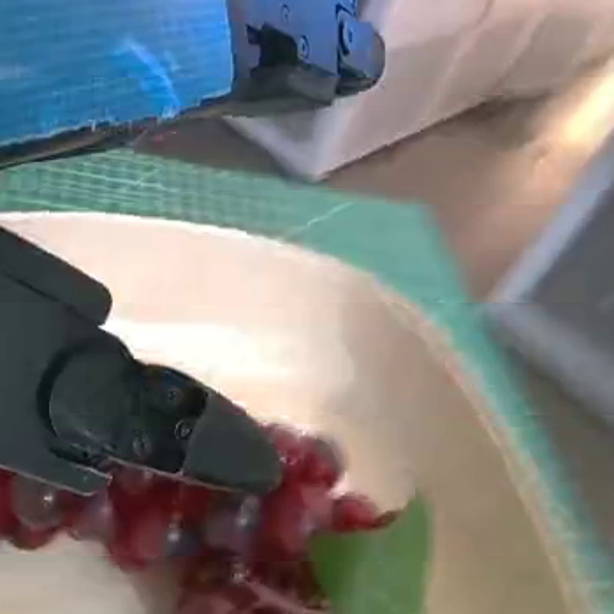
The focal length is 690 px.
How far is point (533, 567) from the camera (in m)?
0.214
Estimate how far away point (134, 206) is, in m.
0.375
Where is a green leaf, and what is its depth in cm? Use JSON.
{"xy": [373, 570], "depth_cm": 16.7}
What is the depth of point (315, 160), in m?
1.863
